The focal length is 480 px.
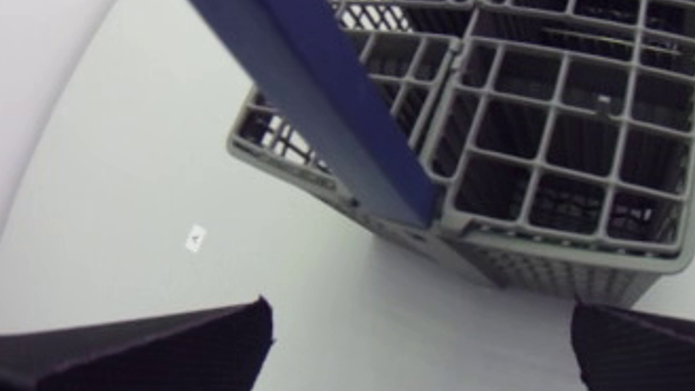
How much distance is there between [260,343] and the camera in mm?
100

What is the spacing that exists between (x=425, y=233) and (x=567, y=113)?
5.0 cm

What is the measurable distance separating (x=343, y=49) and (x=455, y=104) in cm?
5.9

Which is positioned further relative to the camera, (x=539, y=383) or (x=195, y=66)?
(x=195, y=66)

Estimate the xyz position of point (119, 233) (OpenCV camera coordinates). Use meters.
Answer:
(-0.195, 0.032, 0.373)

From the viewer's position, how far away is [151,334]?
0.215 ft

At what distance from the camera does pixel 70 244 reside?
0.41 metres

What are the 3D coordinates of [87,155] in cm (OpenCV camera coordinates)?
(-27.2, -4.0, 44.5)

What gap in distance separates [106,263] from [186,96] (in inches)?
6.19

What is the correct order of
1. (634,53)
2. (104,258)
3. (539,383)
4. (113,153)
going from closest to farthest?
(634,53)
(539,383)
(104,258)
(113,153)

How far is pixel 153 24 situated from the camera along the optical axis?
0.47 m

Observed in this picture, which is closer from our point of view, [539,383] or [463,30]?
[463,30]

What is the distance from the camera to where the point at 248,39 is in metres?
0.07

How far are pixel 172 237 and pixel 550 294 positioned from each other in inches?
10.30

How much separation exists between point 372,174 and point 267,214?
0.21 meters

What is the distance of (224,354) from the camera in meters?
0.08

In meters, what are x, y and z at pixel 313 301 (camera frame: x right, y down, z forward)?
(-0.020, 0.059, 0.267)

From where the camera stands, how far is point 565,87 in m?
0.12

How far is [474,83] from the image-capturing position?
0.13 metres

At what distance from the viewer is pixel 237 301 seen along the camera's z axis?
29.2 cm

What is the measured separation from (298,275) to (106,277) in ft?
0.65

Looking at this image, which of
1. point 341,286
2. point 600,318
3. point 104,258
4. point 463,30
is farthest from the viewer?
point 104,258

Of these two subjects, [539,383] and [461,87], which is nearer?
[461,87]
